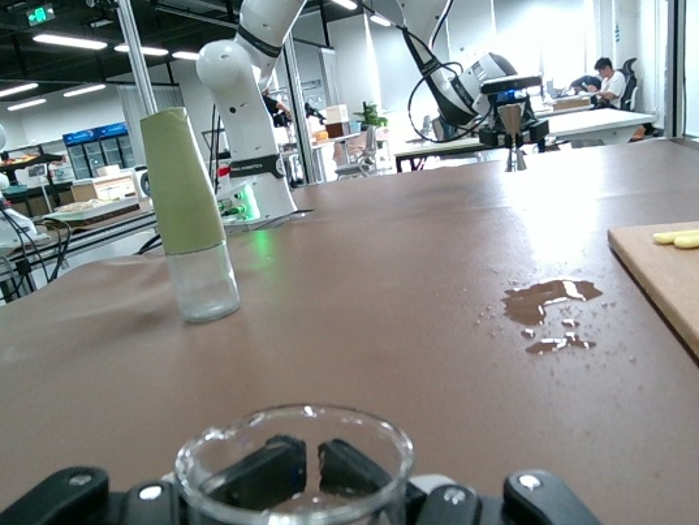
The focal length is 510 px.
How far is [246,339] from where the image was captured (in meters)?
0.505

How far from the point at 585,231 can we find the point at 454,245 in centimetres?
17.5

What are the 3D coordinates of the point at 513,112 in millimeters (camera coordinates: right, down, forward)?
(298, -273, 914)

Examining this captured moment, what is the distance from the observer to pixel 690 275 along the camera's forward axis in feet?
1.415

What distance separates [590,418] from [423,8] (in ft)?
2.972

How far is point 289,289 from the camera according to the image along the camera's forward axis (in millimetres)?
638

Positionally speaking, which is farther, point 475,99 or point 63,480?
point 475,99

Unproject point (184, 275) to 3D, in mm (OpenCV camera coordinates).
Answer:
(-185, 15, 565)

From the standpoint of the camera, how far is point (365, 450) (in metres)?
0.131

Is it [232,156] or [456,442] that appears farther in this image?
[232,156]

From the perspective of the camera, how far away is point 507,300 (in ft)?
1.622

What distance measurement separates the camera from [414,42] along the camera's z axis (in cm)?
101.2

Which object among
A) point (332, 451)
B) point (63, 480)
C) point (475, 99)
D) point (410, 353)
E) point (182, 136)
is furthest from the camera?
point (475, 99)

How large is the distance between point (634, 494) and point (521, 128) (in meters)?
0.799

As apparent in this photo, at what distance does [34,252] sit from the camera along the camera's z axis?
1.489 meters

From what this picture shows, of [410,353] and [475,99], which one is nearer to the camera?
[410,353]

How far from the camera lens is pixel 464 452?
0.285 meters

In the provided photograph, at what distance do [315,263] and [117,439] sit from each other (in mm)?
424

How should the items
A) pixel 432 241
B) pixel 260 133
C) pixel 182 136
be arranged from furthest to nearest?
pixel 260 133
pixel 432 241
pixel 182 136

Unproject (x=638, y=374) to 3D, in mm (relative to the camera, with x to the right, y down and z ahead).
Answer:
(193, 75, 332)

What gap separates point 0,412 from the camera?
431 mm

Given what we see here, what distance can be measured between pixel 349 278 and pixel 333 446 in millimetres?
514

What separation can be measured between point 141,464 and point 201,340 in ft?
0.669
